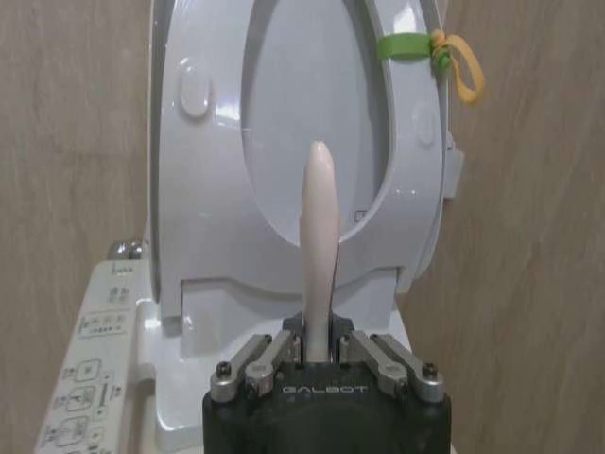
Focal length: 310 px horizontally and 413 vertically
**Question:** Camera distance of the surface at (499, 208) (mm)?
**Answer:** ~665 millimeters

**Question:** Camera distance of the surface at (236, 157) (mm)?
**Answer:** ~333 millimeters

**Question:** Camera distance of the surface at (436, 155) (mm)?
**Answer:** ~415 millimeters

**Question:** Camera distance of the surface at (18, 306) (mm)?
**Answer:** ~556 millimeters

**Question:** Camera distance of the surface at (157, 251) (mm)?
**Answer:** ~340 millimeters

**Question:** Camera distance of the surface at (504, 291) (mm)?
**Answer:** ~655 millimeters

